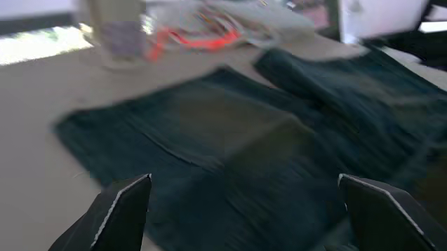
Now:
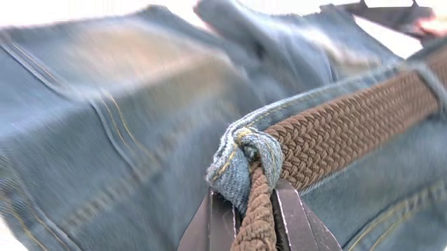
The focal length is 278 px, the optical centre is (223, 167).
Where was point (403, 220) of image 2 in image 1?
hidden
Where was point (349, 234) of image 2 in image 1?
hidden
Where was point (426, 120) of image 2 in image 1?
out of view
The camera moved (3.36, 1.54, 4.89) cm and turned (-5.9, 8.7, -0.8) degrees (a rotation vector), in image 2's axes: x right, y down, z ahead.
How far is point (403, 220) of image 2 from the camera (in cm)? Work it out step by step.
Match in image 1: hidden, so can't triangulate
Depth by eye ≈ 14.1 cm
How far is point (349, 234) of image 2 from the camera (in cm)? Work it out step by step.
Match in image 1: hidden, so can't triangulate
Depth by eye ≈ 12.5 cm
